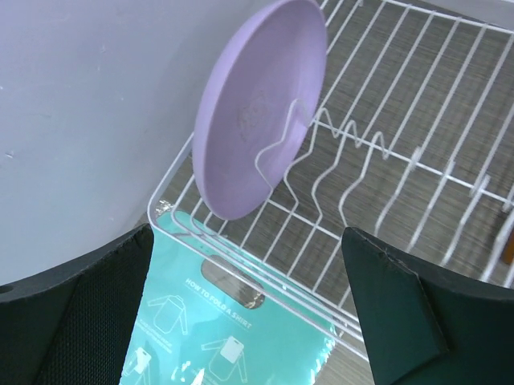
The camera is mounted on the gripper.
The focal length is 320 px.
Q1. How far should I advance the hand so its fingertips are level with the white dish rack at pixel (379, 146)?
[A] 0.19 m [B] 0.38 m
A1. [A]

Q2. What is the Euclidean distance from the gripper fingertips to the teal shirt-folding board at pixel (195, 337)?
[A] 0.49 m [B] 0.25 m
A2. [B]

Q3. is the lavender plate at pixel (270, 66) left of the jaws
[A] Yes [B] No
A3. [B]

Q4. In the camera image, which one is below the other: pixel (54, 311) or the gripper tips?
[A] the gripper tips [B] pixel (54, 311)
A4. [B]

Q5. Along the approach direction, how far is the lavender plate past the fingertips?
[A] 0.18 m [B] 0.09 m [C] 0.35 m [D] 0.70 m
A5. [A]

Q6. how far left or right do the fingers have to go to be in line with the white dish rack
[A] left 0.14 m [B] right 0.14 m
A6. [B]

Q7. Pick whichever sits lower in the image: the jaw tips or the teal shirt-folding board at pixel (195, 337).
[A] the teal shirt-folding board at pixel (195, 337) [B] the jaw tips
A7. [A]

